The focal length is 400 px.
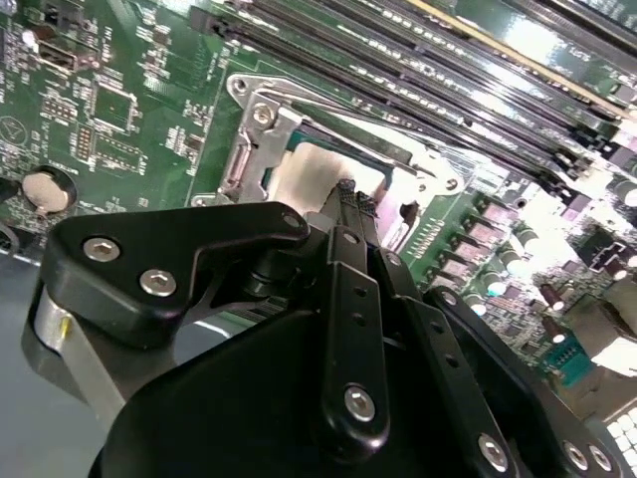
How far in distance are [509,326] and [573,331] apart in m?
0.028

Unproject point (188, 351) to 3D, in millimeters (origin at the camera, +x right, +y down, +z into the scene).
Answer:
(-62, 55, 190)

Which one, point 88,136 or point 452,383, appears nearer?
point 452,383

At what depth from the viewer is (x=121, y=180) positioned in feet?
0.576

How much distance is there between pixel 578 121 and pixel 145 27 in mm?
163

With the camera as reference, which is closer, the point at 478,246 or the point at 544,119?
the point at 544,119

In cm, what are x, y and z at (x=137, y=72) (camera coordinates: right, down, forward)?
(-6.9, -6.3, 15.1)

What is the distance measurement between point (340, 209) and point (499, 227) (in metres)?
0.078

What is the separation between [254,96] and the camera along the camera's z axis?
14.8 cm

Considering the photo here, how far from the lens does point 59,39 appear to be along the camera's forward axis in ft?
0.455

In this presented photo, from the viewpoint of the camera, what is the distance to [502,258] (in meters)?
0.180

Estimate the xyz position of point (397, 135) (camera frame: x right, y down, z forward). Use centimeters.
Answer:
(3.2, -4.0, 15.5)

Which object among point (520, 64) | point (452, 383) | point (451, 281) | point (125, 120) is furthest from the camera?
point (451, 281)

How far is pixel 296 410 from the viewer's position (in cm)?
6.5

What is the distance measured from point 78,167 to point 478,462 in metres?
0.185

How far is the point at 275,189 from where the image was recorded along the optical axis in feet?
0.538

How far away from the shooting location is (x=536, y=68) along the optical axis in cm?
13.8

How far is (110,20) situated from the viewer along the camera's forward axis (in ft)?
0.465

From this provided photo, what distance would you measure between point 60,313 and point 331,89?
115mm

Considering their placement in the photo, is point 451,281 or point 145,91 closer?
point 145,91

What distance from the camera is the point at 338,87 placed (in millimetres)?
146

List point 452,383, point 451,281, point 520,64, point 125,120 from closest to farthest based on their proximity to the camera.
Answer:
1. point 452,383
2. point 520,64
3. point 125,120
4. point 451,281

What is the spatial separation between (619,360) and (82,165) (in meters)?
0.251
